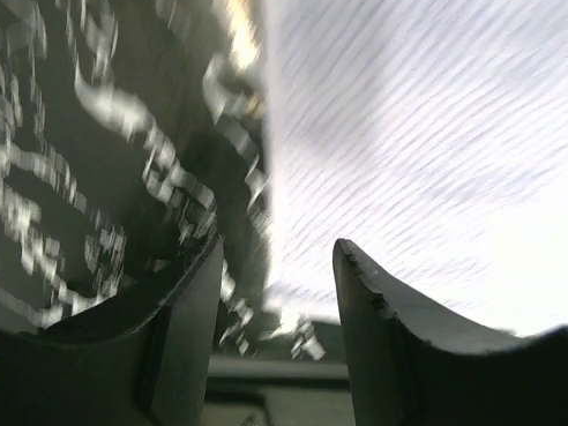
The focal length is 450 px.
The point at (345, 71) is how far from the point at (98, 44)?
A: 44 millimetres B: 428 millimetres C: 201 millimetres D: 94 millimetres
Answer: D
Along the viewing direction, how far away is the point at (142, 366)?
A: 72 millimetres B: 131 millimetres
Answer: A
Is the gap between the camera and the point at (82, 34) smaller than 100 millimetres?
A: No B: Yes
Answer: A
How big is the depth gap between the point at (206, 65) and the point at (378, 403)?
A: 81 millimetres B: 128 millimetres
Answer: A
